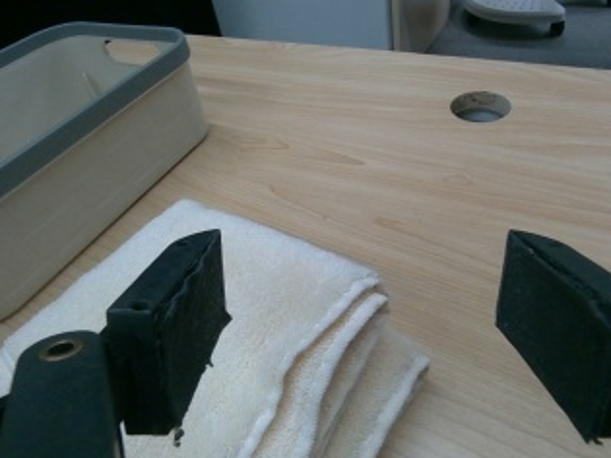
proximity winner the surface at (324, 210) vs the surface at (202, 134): surface at (324, 210)
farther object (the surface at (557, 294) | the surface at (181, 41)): surface at (181, 41)
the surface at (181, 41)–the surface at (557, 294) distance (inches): 13.2
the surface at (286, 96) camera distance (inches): 16.6
